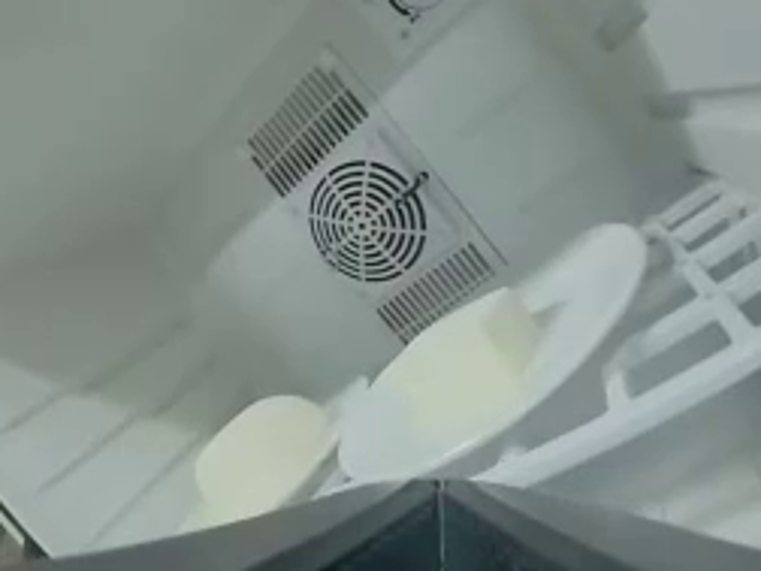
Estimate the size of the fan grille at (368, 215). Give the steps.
Physical size ≈ 8.0 cm
Edge pixels: (368, 161), (368, 282)
Apparent size = 282 - 161 = 121 px
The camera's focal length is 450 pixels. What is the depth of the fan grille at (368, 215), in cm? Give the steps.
Distance = focal length * physical size / apparent size = 450 * 8.0 / 121 = 29.8 cm
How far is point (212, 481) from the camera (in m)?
0.221
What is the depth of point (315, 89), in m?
0.276
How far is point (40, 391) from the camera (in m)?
0.219
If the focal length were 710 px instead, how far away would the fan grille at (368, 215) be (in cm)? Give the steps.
Distance = focal length * physical size / apparent size = 710 * 8.0 / 121 = 46.9 cm
